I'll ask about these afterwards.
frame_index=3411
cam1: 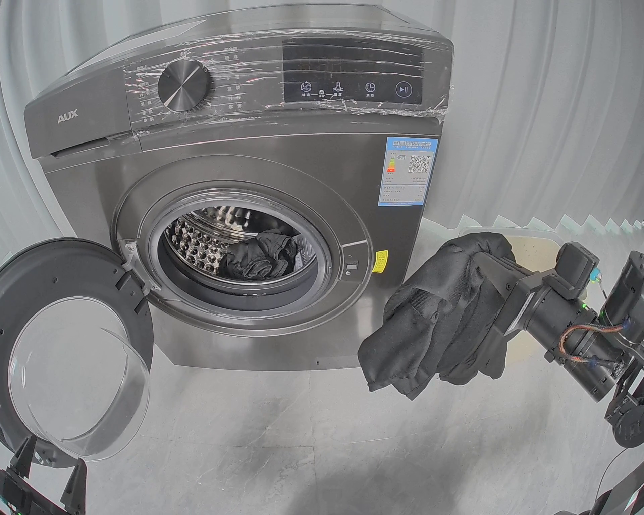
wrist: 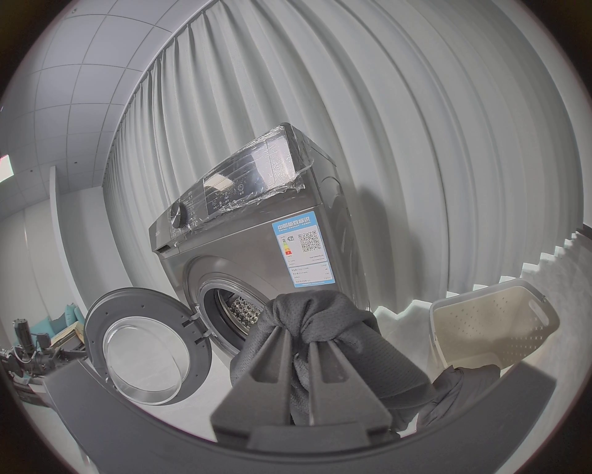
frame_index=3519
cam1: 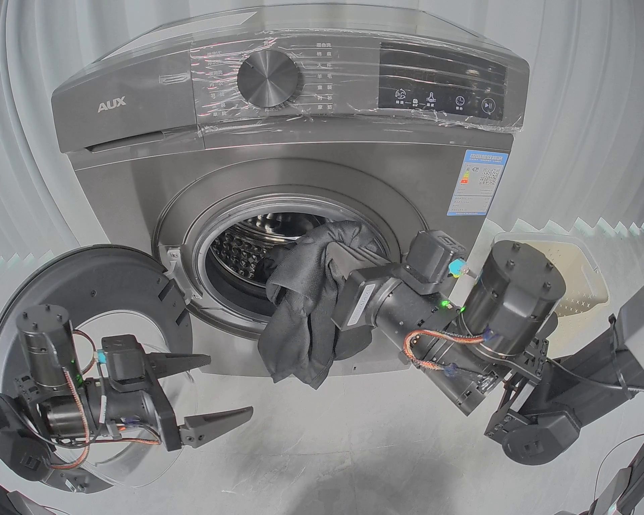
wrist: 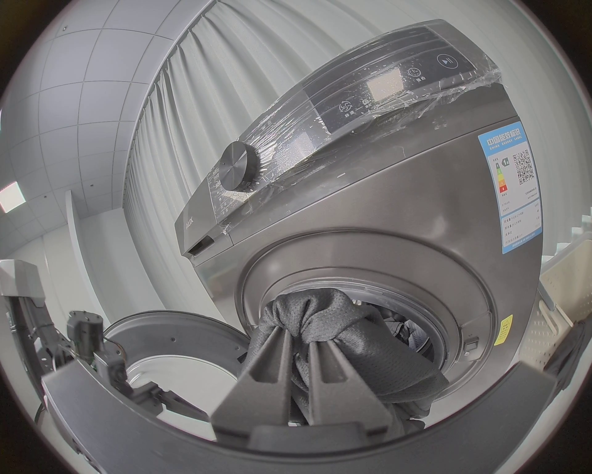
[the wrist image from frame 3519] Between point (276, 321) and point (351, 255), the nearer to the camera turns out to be point (276, 321).
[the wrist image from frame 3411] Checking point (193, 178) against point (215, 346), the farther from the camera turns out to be point (193, 178).
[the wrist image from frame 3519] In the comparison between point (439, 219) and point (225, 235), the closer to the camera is point (439, 219).
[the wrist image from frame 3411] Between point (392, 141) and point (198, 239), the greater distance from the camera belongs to point (392, 141).
